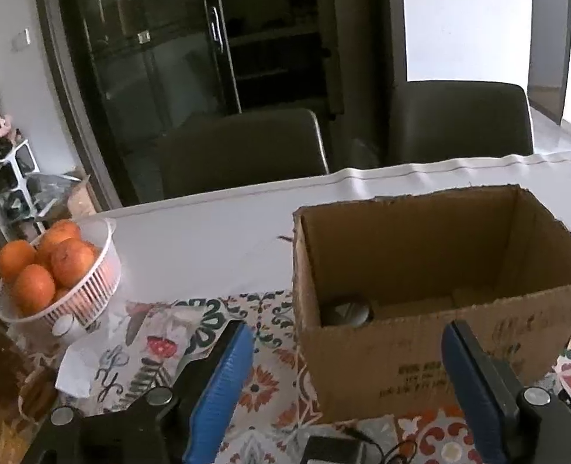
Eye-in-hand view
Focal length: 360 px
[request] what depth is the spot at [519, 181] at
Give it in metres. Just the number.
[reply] 0.563
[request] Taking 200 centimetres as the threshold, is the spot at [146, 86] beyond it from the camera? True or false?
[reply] false
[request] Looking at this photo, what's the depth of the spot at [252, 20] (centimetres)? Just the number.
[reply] 142.6
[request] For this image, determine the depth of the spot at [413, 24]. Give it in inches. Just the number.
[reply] 46.4
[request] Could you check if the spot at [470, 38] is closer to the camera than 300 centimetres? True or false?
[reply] true
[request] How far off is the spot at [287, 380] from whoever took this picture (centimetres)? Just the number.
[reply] 36.1
